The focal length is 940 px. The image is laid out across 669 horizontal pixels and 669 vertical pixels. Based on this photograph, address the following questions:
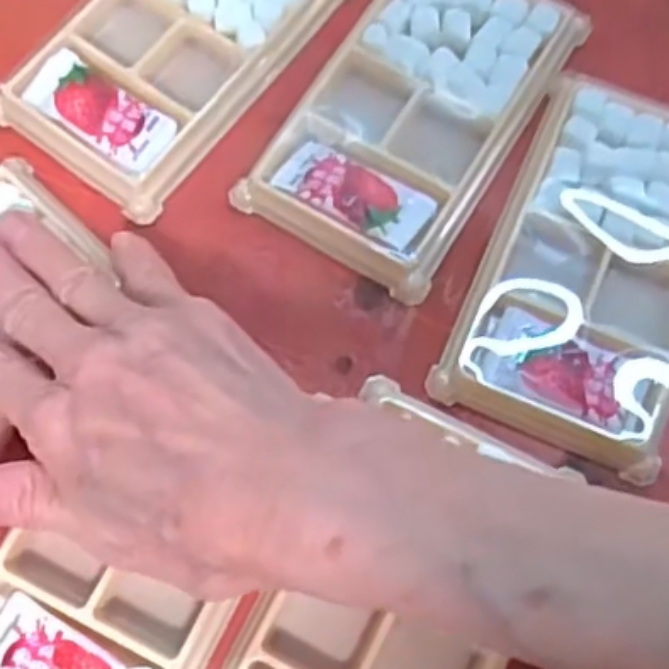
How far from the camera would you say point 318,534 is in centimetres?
23.1

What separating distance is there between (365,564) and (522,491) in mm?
41

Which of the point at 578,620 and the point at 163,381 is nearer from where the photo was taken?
the point at 578,620

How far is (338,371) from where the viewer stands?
1.078 ft

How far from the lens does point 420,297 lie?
0.34 metres

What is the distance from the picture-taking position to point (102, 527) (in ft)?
0.89

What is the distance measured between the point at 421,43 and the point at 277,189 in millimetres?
82

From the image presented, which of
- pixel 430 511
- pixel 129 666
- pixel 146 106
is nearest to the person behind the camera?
pixel 430 511

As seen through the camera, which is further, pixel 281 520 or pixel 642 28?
pixel 642 28

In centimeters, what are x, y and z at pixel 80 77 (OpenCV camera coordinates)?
(-9.6, -9.7, 35.5)

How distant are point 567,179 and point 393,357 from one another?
91 mm

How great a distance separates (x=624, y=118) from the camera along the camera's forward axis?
0.35 meters

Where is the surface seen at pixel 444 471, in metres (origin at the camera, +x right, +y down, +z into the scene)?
(0.027, 0.034, 0.234)

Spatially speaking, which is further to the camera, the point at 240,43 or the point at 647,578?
the point at 240,43

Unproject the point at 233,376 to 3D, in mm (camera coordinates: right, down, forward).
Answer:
(-29, 12, 269)

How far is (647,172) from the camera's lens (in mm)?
343

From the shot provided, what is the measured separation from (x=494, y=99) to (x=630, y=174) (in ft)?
0.19

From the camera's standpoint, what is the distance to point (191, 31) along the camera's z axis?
36.4cm

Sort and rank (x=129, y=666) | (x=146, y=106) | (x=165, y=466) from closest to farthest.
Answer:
(x=165, y=466), (x=129, y=666), (x=146, y=106)

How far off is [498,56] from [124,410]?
0.20 metres

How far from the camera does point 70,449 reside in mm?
271

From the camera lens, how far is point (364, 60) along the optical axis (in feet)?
1.18

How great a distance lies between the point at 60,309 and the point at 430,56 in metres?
0.17
